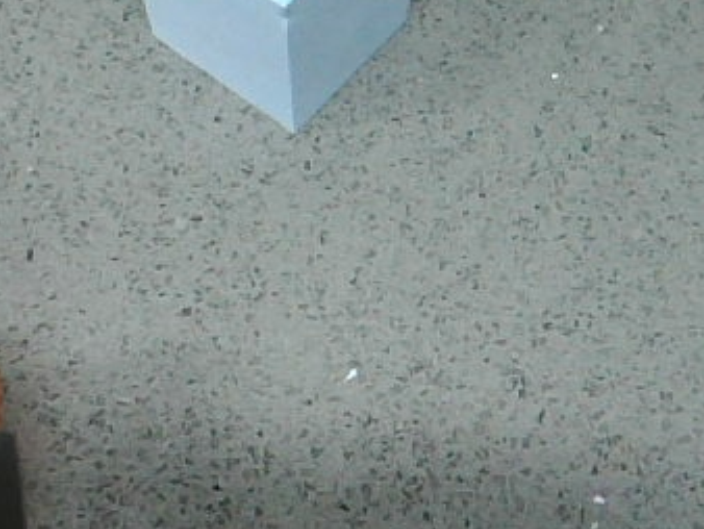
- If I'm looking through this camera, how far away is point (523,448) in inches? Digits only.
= 10.9
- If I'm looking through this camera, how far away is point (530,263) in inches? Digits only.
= 11.8
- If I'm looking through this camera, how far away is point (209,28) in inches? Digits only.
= 11.9
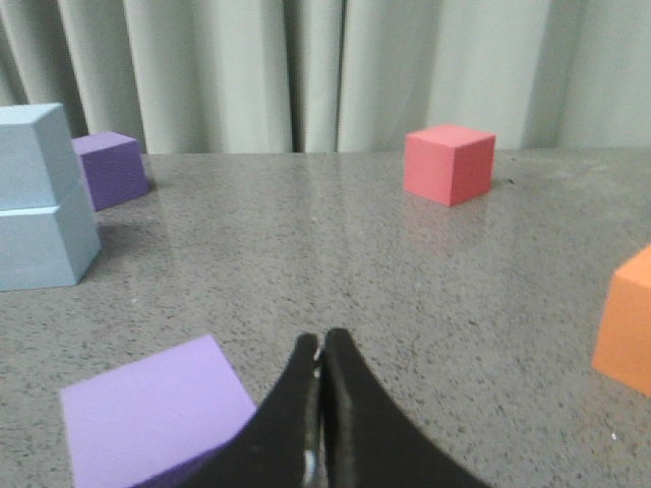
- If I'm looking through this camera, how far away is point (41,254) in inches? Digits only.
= 14.4
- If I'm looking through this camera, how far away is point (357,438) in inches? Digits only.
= 2.9
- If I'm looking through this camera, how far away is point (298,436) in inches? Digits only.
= 2.9
